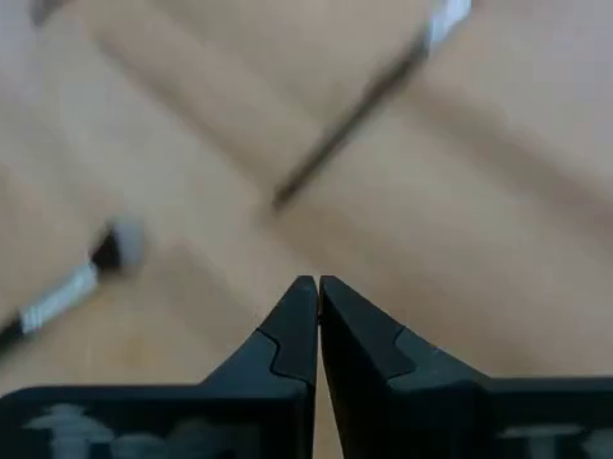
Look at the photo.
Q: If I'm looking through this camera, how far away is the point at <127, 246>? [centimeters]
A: ~20.8 centimeters
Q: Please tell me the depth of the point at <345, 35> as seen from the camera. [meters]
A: ~0.205 meters
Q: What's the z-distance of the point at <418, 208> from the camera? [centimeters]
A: ~18.2 centimeters
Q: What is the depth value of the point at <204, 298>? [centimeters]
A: ~19.4 centimeters
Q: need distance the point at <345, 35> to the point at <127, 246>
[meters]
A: ~0.152 meters
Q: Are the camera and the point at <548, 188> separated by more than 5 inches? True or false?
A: true
